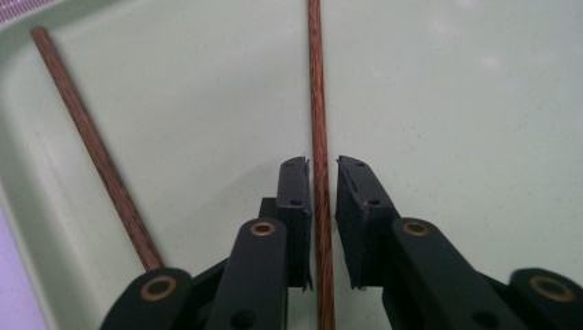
<question>distance camera the point at 120,193
Measure in cm.</question>
<answer>approx. 11.7 cm</answer>
<question>Could you tell me how far apart the point at 186,217 and the point at 224,245 really are, in cm?</question>
<answer>approx. 1.9 cm</answer>
<question>depth check: the point at 421,44 beyond the point at 514,189? Answer yes or no.</question>
<answer>yes</answer>
